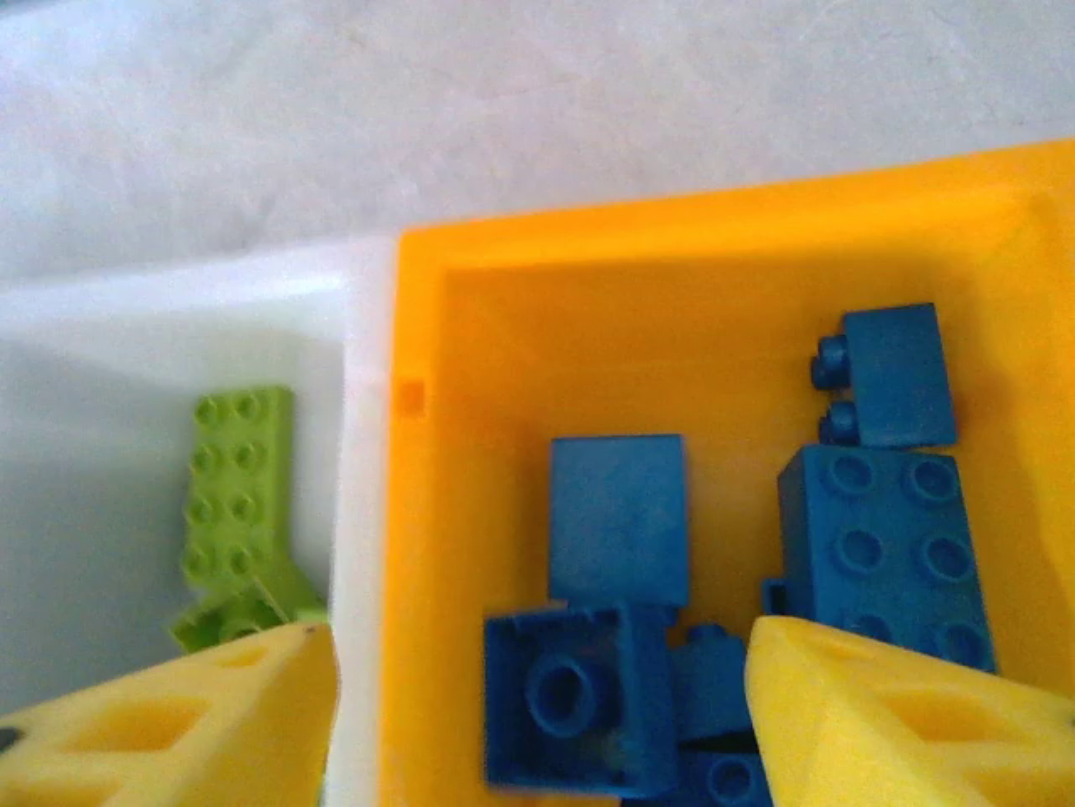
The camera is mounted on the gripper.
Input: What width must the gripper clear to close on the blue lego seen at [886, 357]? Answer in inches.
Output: around 1.2 in
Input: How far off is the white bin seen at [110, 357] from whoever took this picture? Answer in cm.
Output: around 17.8 cm
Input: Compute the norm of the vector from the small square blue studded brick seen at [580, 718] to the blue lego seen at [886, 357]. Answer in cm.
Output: around 9.8 cm
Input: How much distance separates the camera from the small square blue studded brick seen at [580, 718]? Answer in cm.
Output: around 12.3 cm
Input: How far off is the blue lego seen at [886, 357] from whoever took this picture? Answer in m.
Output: around 0.141 m
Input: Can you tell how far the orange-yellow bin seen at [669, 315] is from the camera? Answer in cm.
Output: around 14.3 cm
